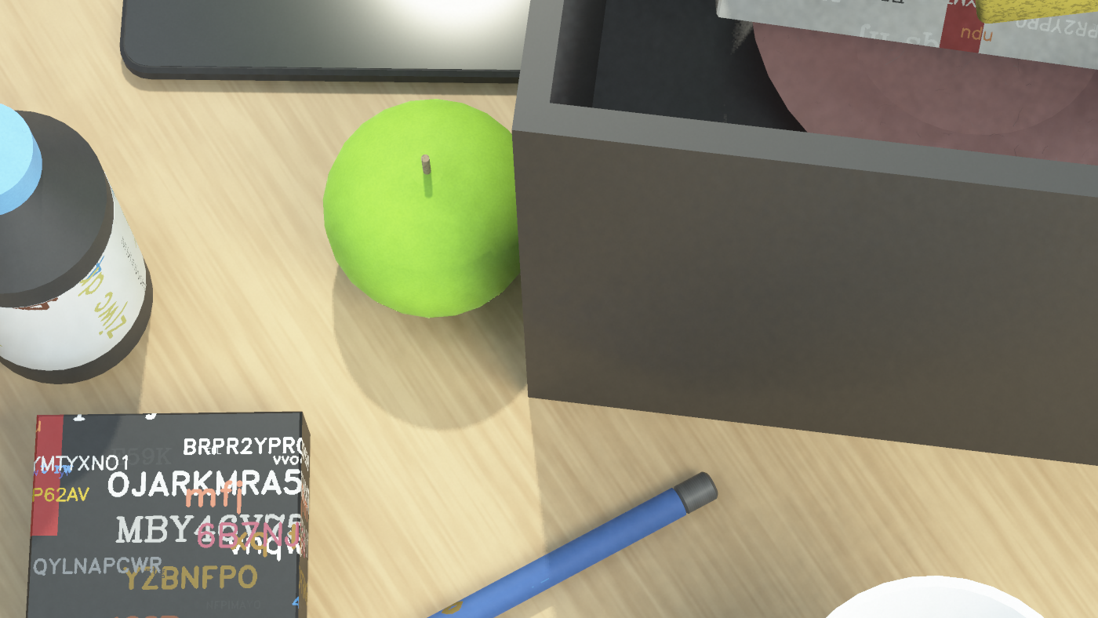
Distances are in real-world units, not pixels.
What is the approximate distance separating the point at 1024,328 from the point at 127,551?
0.918 ft

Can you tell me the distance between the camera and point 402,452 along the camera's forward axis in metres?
0.832

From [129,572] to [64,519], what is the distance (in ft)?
0.087

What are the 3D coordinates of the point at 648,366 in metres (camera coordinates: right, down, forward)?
(0.030, 0.017, 0.790)

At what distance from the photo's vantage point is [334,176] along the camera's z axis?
31.94 inches

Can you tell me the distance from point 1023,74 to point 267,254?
0.843ft

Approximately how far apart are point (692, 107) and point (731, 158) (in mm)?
240

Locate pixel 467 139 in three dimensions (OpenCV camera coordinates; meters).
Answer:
(-0.025, -0.052, 0.801)

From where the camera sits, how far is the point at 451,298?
807 millimetres

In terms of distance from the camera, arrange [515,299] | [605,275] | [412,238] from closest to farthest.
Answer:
[605,275] < [412,238] < [515,299]

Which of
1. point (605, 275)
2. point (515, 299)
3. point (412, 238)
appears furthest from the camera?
point (515, 299)

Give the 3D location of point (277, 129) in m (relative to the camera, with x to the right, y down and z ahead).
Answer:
(-0.091, -0.060, 0.869)

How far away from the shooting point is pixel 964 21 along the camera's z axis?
81.0cm

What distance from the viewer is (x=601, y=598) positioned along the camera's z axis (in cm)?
81.6

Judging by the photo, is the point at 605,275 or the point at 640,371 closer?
the point at 605,275

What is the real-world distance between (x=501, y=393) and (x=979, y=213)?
0.780 feet

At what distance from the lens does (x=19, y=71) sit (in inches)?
34.51

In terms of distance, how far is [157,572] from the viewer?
2.599ft

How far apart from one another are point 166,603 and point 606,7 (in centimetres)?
25.0

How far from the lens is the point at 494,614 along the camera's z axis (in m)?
0.808

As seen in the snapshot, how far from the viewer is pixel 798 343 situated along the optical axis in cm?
75.1

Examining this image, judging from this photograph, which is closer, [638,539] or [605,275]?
[605,275]
